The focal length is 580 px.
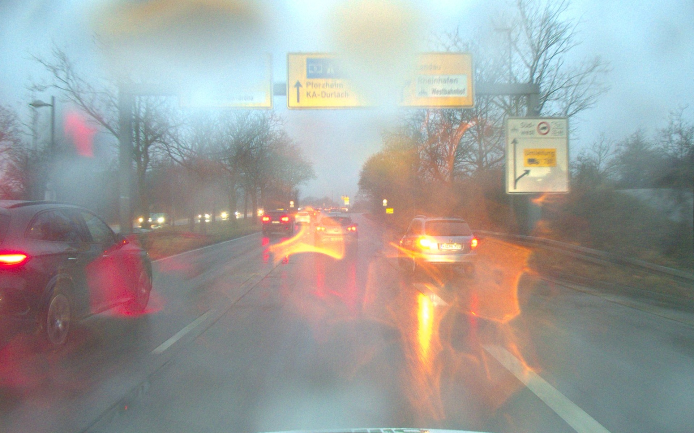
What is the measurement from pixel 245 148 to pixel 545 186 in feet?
36.8

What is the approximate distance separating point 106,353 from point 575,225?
734 inches

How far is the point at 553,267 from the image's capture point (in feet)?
51.3

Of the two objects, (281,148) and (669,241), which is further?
(281,148)

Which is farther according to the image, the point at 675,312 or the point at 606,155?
the point at 606,155

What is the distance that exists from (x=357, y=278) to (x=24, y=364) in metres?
16.5

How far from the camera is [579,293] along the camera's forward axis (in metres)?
21.4

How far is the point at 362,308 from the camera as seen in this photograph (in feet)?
70.6

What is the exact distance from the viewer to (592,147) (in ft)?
70.2

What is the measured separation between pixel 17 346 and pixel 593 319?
1980 cm

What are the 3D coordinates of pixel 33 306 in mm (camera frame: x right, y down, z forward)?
(-3149, 878, 5752)

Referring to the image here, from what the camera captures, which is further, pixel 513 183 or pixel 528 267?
pixel 513 183

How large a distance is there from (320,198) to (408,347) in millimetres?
6126

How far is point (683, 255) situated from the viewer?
39.9ft

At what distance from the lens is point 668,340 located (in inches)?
295

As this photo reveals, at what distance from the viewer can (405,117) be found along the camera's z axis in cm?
2153

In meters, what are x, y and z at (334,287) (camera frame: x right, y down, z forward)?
(-0.68, 2.70, 22.07)

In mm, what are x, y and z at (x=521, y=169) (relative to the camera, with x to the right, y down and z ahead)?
(6268, -1554, 21742)

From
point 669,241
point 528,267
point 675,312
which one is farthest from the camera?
point 528,267

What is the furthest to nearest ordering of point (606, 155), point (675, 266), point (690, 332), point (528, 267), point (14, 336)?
point (606, 155)
point (528, 267)
point (675, 266)
point (690, 332)
point (14, 336)

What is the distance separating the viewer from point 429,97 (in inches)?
846

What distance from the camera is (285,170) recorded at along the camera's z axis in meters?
21.5

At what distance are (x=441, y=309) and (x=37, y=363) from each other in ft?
32.9
